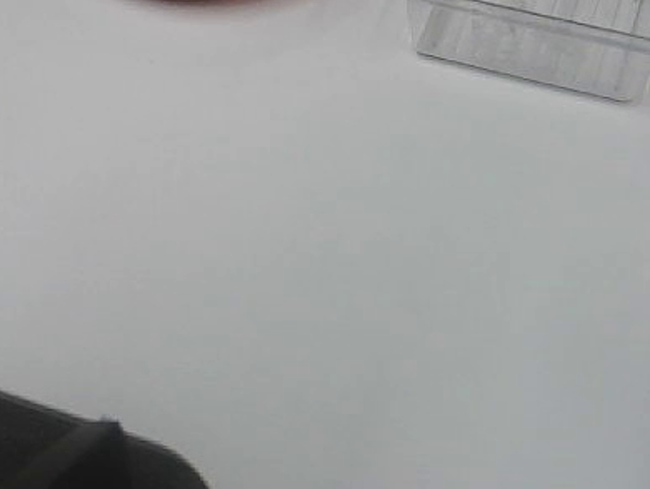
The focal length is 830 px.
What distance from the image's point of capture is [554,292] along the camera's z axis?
0.370m

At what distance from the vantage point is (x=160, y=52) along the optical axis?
46.3cm

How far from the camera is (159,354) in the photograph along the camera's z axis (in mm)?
374

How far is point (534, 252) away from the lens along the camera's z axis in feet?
1.250

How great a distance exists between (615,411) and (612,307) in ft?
0.157

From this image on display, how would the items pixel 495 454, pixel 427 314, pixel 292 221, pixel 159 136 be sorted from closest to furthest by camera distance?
pixel 495 454
pixel 427 314
pixel 292 221
pixel 159 136

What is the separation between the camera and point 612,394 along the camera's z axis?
1.129ft

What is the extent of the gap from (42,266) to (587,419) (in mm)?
256

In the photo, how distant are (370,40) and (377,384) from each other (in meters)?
0.197

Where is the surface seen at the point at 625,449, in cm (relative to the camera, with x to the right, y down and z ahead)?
(12.3, 8.4, 33.2)

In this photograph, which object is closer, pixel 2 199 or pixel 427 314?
pixel 427 314

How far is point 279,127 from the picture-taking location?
0.431 m

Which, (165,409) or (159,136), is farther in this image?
(159,136)

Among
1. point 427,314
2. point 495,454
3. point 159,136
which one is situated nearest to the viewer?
point 495,454

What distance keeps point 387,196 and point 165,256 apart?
0.109 meters

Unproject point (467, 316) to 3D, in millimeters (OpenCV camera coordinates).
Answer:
(64, 32, 368)

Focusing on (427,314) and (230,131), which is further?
(230,131)

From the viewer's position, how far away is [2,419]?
1.280 ft

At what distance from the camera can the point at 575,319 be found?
36.3 centimetres

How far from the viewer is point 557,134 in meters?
0.413

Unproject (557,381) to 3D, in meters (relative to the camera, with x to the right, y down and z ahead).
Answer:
(0.099, 0.058, 0.349)

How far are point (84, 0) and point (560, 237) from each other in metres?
0.298

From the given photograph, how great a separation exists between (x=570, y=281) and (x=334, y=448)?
13.0 cm
